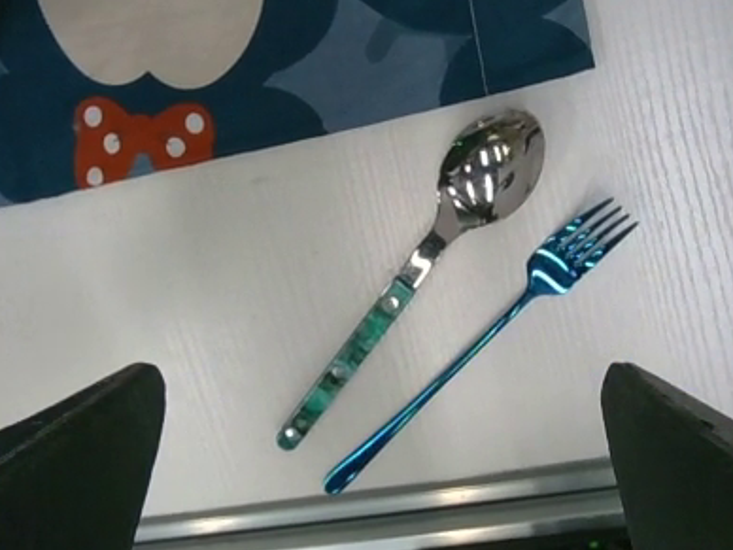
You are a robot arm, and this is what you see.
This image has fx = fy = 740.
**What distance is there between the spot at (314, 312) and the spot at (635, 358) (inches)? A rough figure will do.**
~6 inches.

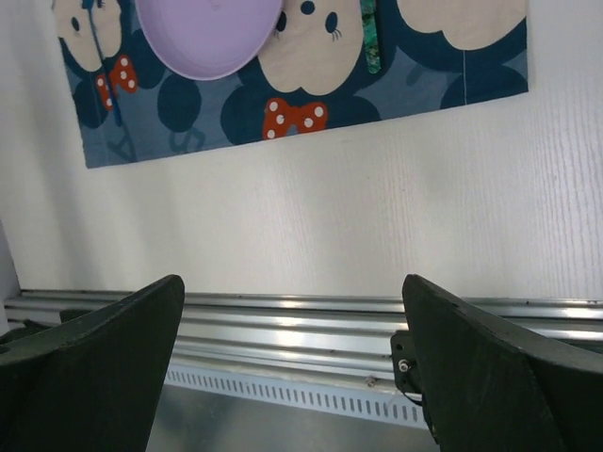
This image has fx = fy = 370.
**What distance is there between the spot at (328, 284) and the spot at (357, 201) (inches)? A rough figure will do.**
~4 inches.

